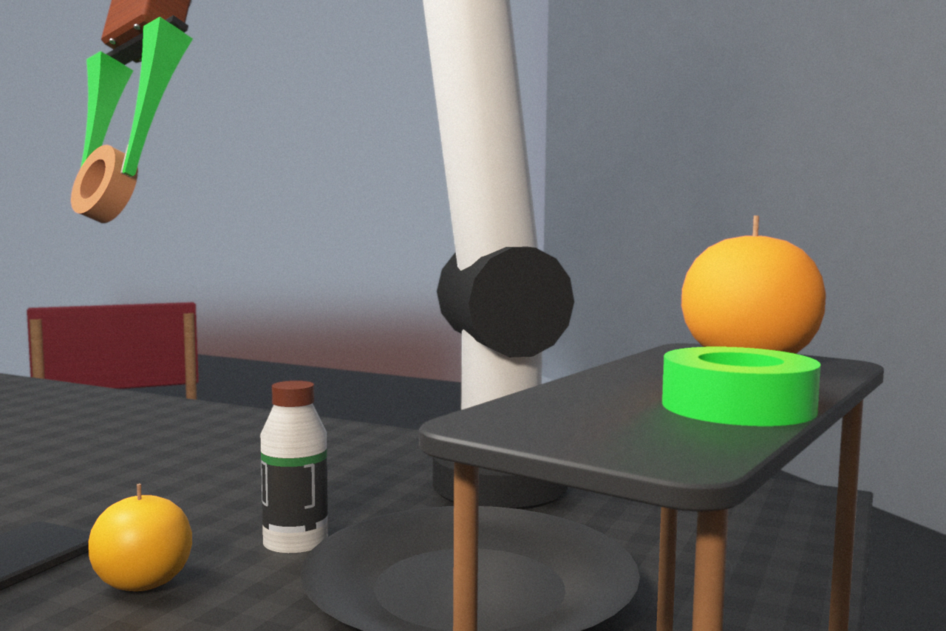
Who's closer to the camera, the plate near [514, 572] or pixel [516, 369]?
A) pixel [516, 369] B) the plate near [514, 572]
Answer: B
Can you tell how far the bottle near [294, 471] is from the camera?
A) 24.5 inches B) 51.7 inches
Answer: A
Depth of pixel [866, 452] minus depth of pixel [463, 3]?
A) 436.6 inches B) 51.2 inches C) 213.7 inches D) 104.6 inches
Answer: D
